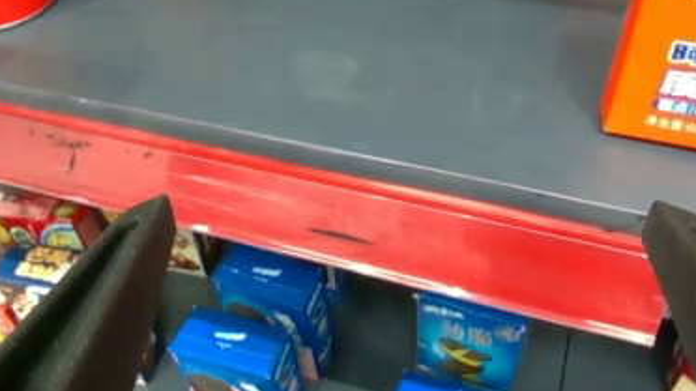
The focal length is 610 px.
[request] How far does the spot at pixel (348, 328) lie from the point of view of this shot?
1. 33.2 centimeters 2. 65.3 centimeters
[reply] 2. 65.3 centimeters
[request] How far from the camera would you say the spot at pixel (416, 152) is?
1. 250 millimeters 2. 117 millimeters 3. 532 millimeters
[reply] 1. 250 millimeters
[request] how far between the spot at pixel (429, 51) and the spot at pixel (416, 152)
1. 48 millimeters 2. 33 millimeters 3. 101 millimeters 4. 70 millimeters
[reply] 4. 70 millimeters
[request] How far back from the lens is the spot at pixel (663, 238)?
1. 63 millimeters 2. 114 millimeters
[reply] 2. 114 millimeters
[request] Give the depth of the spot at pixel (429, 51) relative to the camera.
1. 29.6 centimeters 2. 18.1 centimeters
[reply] 1. 29.6 centimeters
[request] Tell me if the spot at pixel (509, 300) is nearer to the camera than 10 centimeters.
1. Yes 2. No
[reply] 2. No
